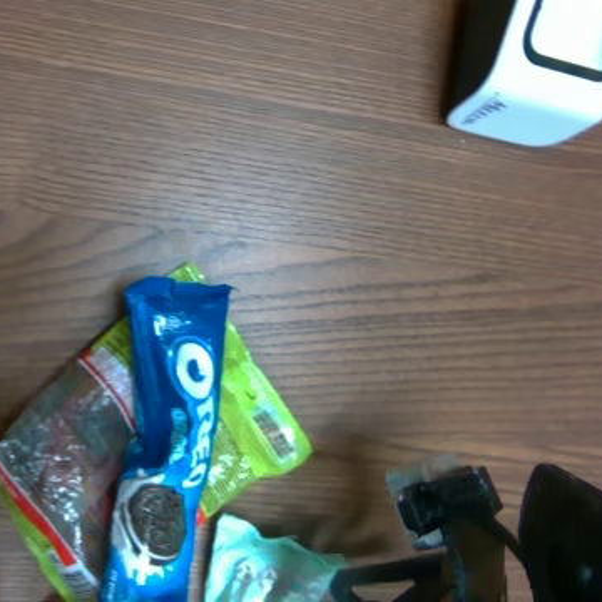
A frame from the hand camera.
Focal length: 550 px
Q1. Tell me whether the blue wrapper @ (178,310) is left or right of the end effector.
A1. left

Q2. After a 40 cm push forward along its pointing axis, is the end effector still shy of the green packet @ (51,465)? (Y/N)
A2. N

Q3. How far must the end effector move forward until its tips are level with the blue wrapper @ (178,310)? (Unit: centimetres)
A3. 18.2 cm

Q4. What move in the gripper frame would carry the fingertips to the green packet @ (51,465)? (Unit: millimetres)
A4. 93 mm to the left / 131 mm down / 148 mm forward

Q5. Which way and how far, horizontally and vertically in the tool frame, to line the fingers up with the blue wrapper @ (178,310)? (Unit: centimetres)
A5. 2.5 cm to the left / 5.6 cm down

